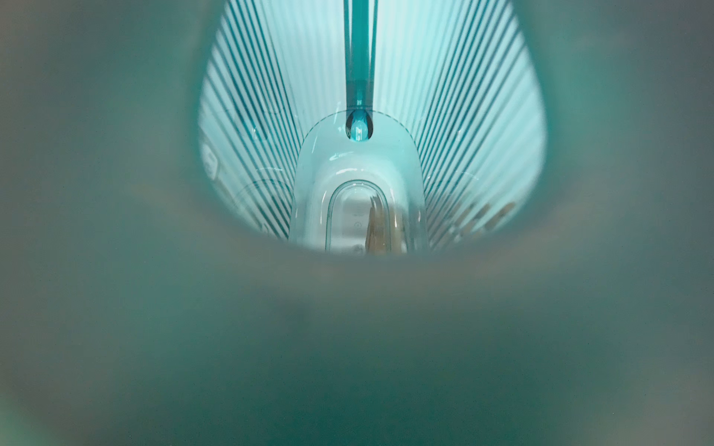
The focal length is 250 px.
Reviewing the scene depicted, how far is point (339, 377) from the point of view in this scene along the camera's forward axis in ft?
0.167

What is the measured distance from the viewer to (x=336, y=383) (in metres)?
0.051

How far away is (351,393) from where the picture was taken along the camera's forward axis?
0.056 meters

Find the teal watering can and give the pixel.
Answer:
[463,115]
